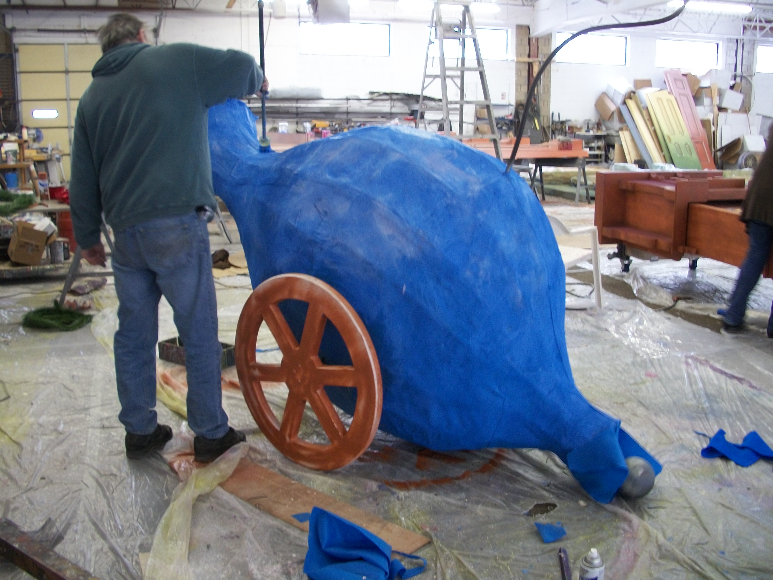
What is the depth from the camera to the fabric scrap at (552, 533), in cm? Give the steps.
Opposite edges: (538, 531), (566, 531)
Actual size across the view ≈ 9.1 cm
Size in the image = 566 - 538 = 28 px
Focal length ≈ 780 px
Depth = focal length × actual size / size in the image = 780 × 9.1 / 28 = 253.5 cm
